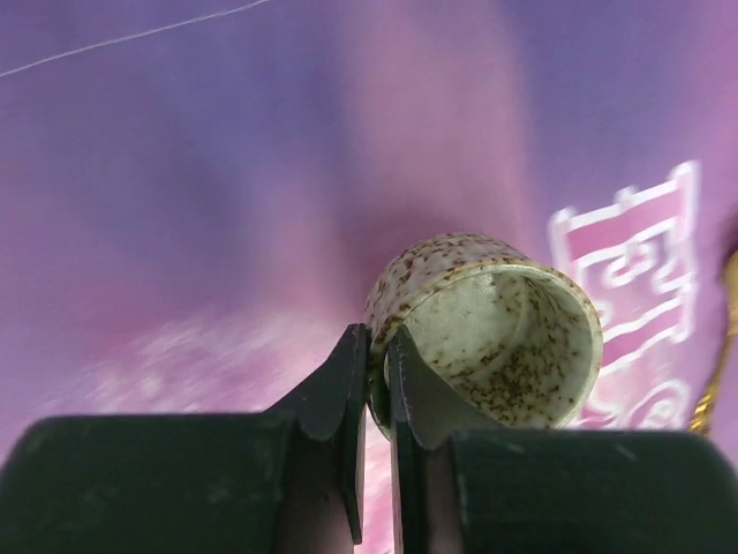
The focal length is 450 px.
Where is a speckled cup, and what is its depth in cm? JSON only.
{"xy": [501, 323], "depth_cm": 16.5}
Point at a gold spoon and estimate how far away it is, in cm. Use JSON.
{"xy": [700, 421], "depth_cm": 26.5}
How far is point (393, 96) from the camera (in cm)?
15.1
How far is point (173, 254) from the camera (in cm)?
14.9
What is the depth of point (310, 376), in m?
0.10
